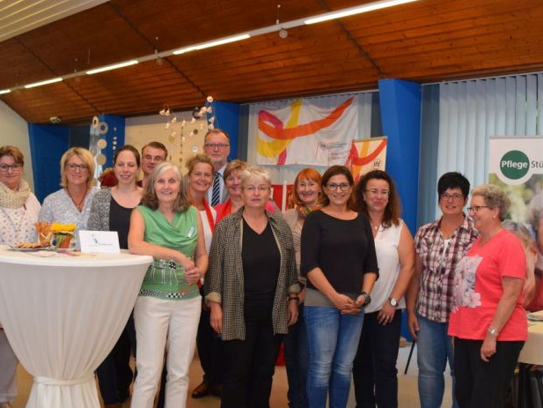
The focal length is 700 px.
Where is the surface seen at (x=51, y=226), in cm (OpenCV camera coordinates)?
(-106, 11, 331)

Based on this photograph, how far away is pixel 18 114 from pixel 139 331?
12.0 meters

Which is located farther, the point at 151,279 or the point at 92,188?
the point at 92,188

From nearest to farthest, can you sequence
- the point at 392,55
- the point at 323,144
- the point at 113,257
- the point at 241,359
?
1. the point at 113,257
2. the point at 241,359
3. the point at 392,55
4. the point at 323,144

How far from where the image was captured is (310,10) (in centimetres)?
720

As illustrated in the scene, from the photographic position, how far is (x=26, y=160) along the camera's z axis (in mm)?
14548

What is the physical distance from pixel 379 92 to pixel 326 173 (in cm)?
423

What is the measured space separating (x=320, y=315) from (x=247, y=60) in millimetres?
5535

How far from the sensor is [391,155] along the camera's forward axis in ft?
25.4

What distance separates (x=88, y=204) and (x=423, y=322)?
2037 mm

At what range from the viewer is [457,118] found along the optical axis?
7676 millimetres

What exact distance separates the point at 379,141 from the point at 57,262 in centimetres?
554

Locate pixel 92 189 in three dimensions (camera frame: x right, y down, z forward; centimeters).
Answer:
(-108, -8, 418)

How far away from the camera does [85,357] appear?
3.13 metres

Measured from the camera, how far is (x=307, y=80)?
28.2 feet

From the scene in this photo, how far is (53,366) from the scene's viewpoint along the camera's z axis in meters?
3.09

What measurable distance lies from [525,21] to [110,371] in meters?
4.62

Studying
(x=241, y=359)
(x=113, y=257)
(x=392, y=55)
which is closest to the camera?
(x=113, y=257)

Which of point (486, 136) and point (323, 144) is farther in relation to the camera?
point (323, 144)

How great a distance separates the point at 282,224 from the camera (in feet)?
12.7

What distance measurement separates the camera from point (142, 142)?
12.1 meters

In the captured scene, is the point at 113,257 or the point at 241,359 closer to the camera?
the point at 113,257

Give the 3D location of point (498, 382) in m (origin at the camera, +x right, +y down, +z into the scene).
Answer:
(1.08, 0.85, 3.45)
